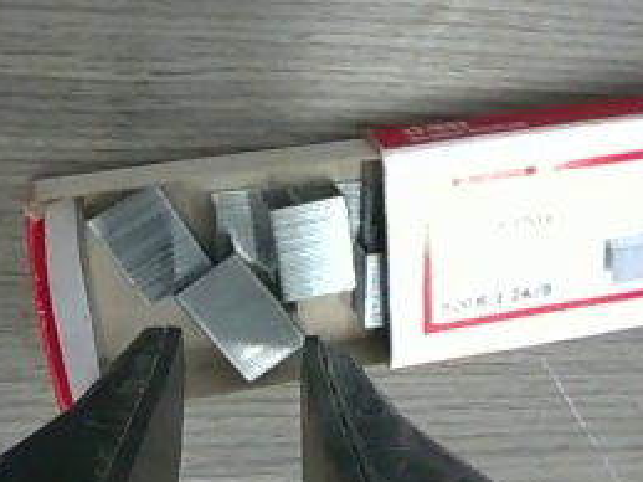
Q: Need depth of the spot at pixel (408,212) from the camera. Tell me briefly.
A: I'd say 15.3 centimetres.
Q: Could you tell me how far apart the spot at pixel (408,212) and the spot at pixel (112,31) really are? Tell me briefly.
A: Somewhere around 5.3 centimetres.
Q: Along the viewing direction, how far away is the spot at pixel (112,31)? Tell me briefly.
A: Close to 14.2 centimetres.
